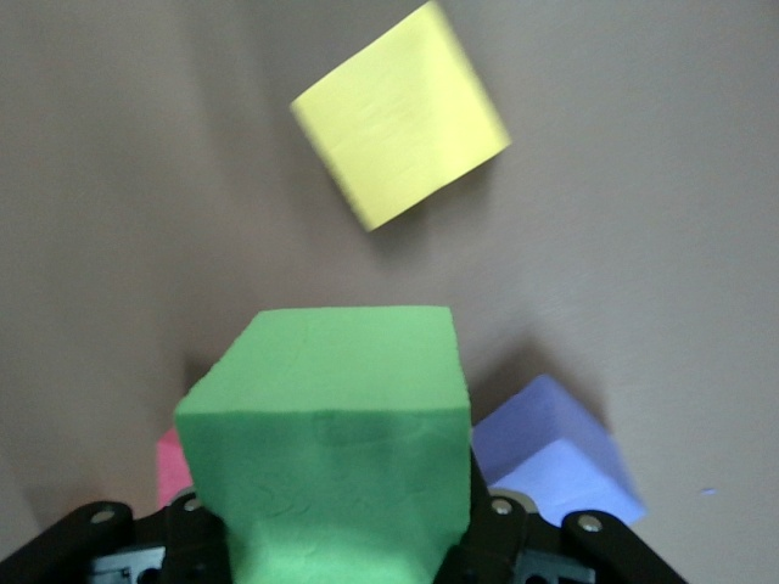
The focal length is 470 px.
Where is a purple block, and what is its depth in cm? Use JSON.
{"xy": [542, 447], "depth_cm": 21.9}
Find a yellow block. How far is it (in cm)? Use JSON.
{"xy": [402, 118], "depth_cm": 17.8}
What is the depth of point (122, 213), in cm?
27.6
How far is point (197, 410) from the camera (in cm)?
9.5
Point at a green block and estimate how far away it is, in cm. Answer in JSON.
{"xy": [325, 431], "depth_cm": 9.3}
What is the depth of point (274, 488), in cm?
9.8
